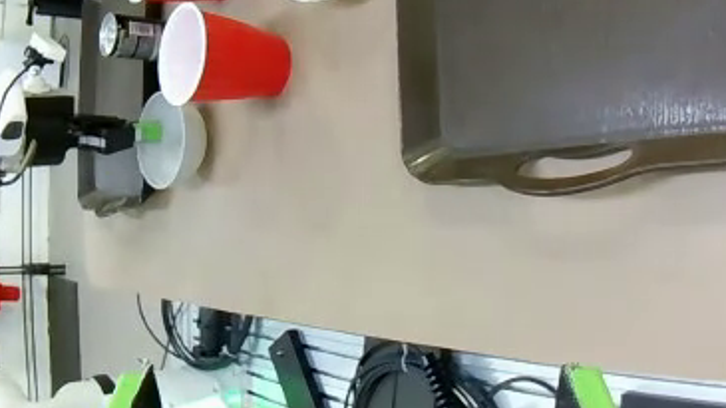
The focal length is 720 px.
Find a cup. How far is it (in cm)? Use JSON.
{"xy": [213, 56], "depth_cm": 64.0}
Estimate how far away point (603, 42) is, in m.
0.432
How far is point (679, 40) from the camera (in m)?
0.391
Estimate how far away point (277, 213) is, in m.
0.722
